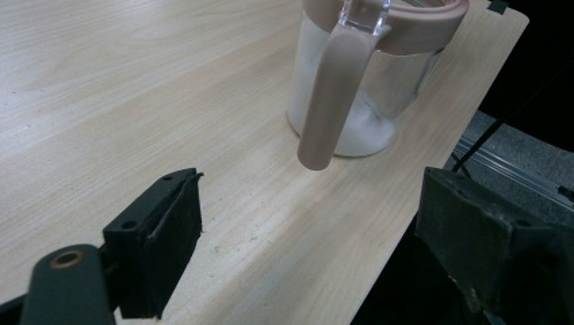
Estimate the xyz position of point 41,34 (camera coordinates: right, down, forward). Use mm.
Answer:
(-197, -103, 233)

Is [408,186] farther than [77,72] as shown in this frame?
No

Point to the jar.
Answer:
[352, 102]

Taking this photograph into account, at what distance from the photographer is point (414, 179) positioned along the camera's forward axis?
18.8 centimetres

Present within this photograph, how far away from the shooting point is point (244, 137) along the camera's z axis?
0.192 meters

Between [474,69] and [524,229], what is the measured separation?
0.943ft

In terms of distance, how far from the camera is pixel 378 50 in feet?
0.424

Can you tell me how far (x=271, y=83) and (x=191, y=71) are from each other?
63mm

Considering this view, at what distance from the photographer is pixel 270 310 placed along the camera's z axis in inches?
5.06

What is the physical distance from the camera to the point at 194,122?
195 millimetres

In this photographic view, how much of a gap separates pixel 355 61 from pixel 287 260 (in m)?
0.096

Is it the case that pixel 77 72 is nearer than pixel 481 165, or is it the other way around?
pixel 77 72

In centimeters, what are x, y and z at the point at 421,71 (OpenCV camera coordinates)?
(6.8, -4.7, 14.9)

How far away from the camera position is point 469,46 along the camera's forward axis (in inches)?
12.70

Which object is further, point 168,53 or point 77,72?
point 168,53

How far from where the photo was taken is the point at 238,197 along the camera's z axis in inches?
6.42

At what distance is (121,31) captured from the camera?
0.825 ft

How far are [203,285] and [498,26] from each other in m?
0.449
